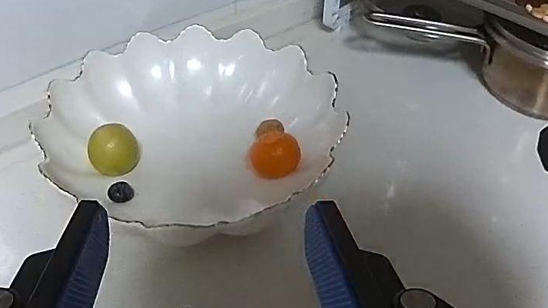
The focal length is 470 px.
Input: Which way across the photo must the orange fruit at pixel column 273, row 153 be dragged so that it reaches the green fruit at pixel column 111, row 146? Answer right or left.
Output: Left.
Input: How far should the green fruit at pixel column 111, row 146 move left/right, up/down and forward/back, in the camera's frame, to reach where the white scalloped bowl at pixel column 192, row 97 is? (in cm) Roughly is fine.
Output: Right by 7 cm / up by 4 cm / forward by 10 cm.
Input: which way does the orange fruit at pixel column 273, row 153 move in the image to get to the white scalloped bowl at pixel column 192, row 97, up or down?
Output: Up.
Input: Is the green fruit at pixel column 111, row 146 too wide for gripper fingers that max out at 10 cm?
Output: No.
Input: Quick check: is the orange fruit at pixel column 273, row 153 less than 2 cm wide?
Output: No.
